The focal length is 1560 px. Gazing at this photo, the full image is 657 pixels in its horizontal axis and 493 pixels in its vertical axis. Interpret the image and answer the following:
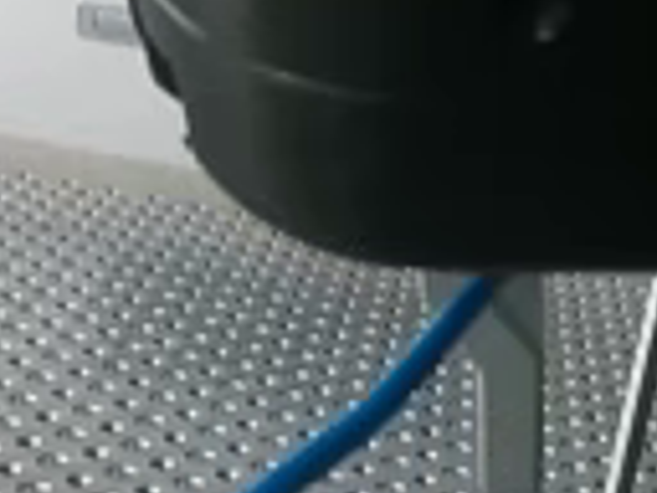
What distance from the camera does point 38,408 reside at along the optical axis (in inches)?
19.79

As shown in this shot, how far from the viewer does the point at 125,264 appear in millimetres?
652

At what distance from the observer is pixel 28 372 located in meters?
0.53

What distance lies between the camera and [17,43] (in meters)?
1.27

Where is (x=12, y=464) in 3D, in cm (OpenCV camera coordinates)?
(-9.2, 6.4, 46.3)

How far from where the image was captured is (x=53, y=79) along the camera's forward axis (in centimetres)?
127.5

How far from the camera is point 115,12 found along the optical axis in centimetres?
125.8

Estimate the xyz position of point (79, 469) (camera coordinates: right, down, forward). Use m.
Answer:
(-0.073, 0.066, 0.466)

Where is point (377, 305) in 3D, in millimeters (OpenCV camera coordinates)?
(20, 24, 652)

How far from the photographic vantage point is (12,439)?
0.48 m

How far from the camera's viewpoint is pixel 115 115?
1.28 metres

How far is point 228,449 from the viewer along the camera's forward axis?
0.50 meters
